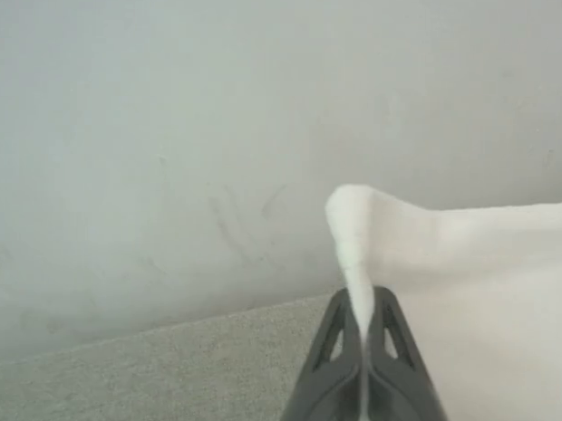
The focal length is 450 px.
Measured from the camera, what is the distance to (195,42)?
0.789 ft

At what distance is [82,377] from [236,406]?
0.294 feet

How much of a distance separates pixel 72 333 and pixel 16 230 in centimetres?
11.0

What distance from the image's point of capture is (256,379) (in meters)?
0.23

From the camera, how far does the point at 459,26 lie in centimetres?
23.9

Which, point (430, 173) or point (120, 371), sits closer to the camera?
point (120, 371)

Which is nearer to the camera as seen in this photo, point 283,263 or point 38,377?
point 38,377

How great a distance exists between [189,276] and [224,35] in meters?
0.18

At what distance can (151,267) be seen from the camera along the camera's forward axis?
1.124ft

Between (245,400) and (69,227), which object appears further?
(69,227)

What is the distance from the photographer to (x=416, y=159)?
296 mm

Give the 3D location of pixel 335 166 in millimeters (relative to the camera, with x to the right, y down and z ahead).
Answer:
(36, -29, 295)

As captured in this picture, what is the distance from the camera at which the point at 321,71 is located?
25.3 centimetres

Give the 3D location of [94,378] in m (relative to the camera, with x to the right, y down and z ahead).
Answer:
(-0.096, 0.089, 0.252)

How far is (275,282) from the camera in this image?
1.200 feet

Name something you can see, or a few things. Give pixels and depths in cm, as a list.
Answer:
- wall [73,86]: 25.2 cm

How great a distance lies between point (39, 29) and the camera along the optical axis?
0.765 feet

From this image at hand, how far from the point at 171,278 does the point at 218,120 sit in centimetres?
13.7
